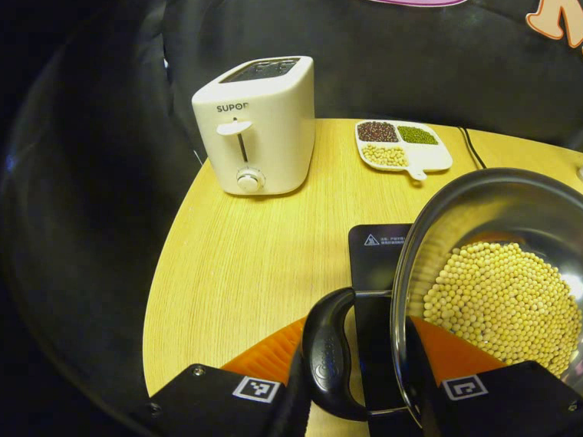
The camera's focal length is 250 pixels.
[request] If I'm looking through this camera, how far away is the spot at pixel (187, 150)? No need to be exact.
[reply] approximately 54 centimeters
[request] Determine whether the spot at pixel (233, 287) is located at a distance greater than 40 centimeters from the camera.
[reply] nope
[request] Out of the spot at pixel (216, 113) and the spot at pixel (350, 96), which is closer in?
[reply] the spot at pixel (216, 113)
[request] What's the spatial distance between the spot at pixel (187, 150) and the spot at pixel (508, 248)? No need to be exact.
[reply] approximately 63 centimeters
